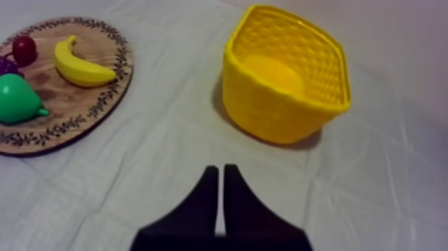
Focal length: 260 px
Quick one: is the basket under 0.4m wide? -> yes
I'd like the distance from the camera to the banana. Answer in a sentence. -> I'd estimate 0.312m.
